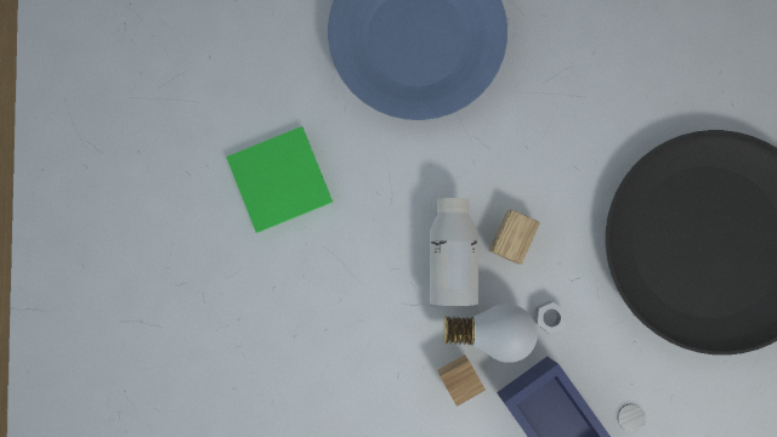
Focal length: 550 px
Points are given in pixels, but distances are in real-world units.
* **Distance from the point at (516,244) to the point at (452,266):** 68mm
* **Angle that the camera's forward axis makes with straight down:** 3°
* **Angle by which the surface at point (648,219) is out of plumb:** 90°
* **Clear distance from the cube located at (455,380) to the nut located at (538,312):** 72mm
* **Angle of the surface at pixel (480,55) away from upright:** 63°
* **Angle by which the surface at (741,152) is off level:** 25°
